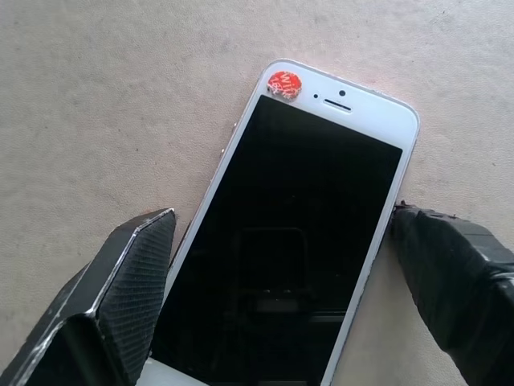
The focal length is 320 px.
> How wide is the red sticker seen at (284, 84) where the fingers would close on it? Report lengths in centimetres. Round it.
1 cm.
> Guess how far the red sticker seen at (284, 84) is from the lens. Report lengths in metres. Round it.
0.11 m.
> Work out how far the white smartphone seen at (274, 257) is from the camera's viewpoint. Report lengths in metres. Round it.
0.10 m.
